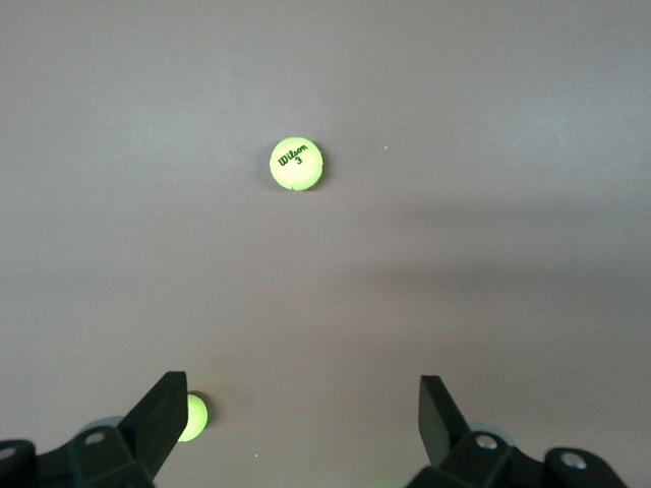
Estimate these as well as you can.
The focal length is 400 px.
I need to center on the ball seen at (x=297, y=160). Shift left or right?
From what I can see, left.
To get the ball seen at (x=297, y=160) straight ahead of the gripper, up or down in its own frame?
Move the gripper up.
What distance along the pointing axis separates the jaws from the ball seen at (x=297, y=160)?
Approx. 340 mm.
